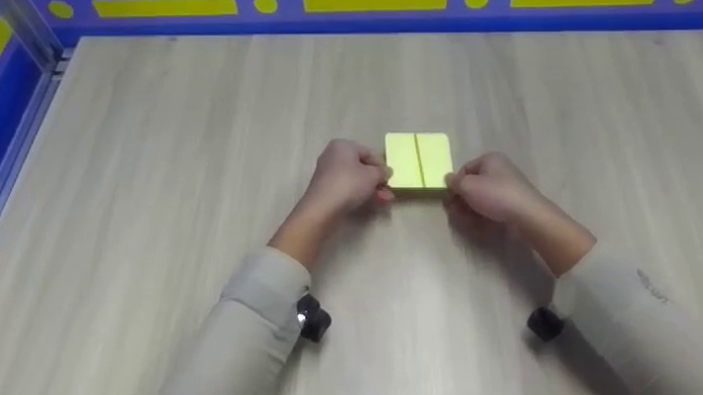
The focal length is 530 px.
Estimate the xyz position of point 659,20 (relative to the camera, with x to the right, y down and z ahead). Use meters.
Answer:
(0.489, -0.280, 0.808)

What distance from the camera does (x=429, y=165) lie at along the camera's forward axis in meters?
0.655

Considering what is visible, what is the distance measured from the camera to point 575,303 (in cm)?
49.5

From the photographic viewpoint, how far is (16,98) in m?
0.844

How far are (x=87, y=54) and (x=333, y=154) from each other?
50.2cm

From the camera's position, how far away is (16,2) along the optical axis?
79.0 cm

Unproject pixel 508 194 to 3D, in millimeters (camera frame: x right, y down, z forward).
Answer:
(162, -3, 545)

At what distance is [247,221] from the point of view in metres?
0.678

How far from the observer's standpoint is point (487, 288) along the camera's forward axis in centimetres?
61.8

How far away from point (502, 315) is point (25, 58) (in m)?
0.799

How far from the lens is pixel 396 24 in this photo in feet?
2.694

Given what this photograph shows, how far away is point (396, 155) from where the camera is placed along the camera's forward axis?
66.4 cm

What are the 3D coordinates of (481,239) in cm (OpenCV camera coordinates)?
(15.6, 5.0, 64.4)

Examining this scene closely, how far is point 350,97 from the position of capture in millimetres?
768
